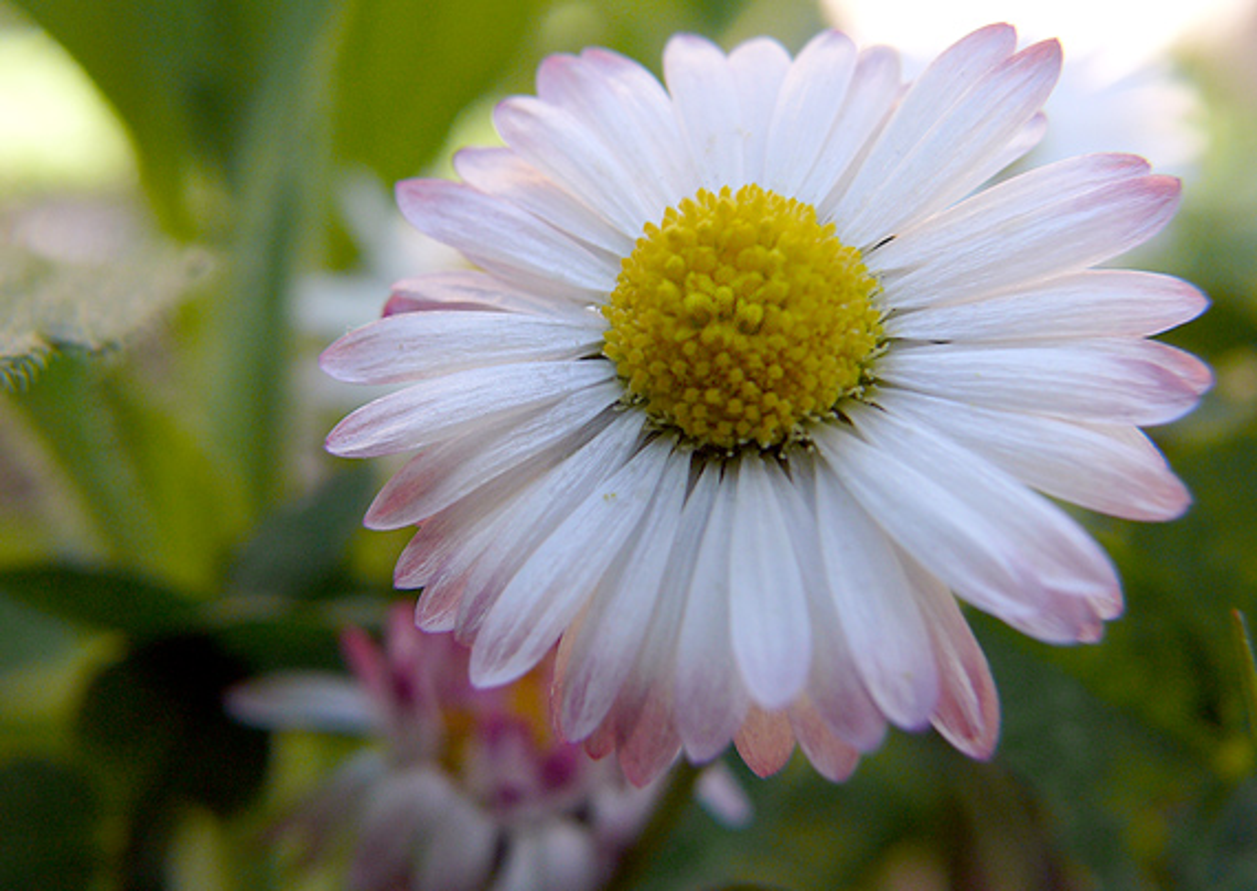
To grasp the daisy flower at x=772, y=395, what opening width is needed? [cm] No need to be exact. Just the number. 2
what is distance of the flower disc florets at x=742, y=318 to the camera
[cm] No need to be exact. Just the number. 4
